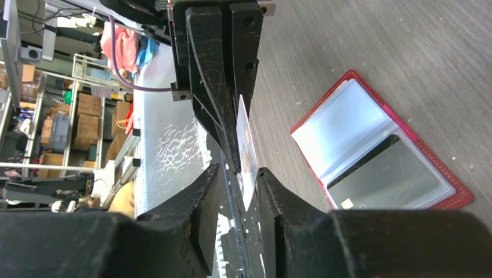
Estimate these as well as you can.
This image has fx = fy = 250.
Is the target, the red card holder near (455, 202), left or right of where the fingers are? right
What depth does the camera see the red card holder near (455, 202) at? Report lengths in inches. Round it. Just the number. 7
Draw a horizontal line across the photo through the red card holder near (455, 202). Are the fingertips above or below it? Above.
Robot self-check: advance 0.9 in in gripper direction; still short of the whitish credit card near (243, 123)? Yes.
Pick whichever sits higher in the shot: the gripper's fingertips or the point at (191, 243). The gripper's fingertips.
